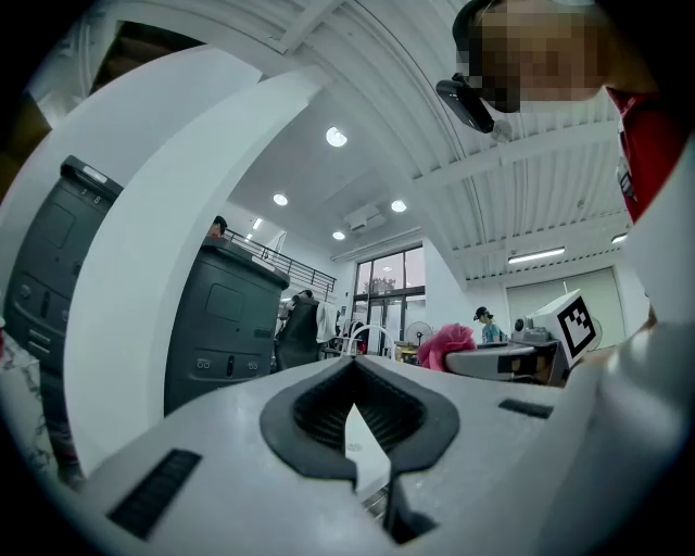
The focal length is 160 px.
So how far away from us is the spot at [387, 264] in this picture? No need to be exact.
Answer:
The camera is 685cm from the spot at [387, 264].
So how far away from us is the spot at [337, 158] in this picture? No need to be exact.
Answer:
The camera is 371cm from the spot at [337, 158].
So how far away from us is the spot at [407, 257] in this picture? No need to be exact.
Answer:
The camera is 630cm from the spot at [407, 257].
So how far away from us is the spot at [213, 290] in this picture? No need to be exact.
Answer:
The camera is 54cm from the spot at [213, 290].
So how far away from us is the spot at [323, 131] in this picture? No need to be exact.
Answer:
The camera is 308cm from the spot at [323, 131].
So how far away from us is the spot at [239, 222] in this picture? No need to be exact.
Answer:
The camera is 528cm from the spot at [239, 222].
